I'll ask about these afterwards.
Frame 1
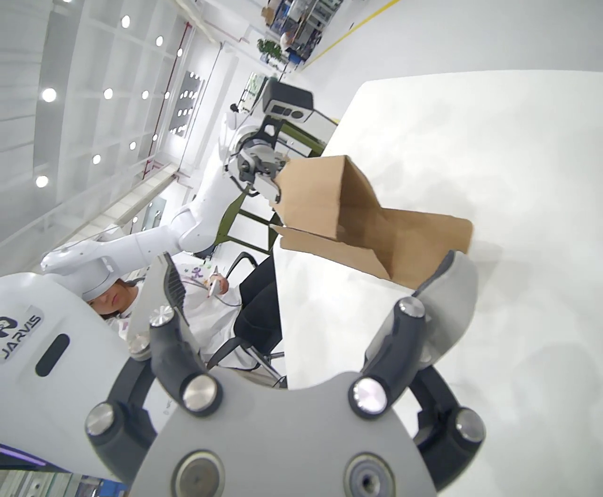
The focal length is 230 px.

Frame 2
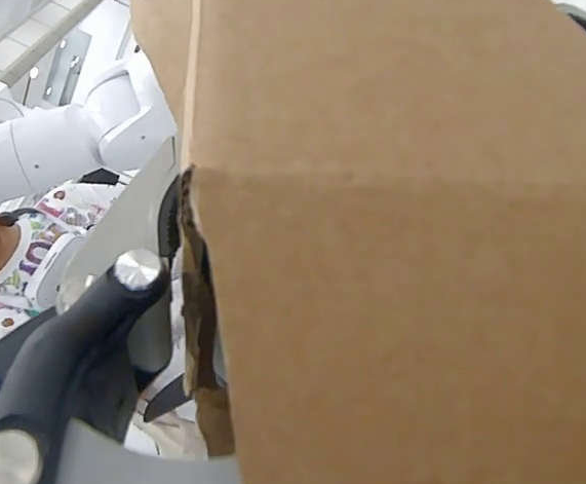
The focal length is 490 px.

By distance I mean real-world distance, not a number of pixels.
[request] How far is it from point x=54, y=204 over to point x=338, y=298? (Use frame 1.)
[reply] Around 596.5 centimetres.
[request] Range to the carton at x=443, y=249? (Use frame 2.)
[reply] The carton at x=443, y=249 sits about 6.8 centimetres away.
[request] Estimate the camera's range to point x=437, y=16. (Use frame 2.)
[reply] About 9.7 centimetres.
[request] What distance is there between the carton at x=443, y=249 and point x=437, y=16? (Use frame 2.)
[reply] Roughly 5.5 centimetres.
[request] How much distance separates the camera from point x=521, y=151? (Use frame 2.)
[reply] Close to 7.6 centimetres.
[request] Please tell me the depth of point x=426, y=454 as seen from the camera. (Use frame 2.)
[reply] About 6.5 centimetres from the camera.
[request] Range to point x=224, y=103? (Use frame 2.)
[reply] The camera is 7.4 centimetres from point x=224, y=103.
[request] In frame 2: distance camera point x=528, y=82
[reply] Maybe 8.6 centimetres.
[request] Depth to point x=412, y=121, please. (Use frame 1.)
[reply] Maybe 36.8 centimetres.
